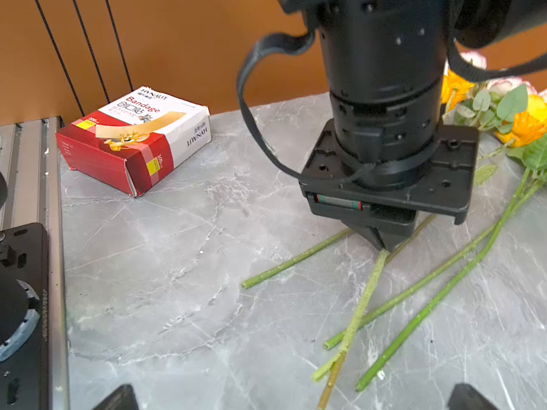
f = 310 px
1. Edge to edge, how wide is the red bandage box at [128, 142], in centimeters?
15.7 centimetres
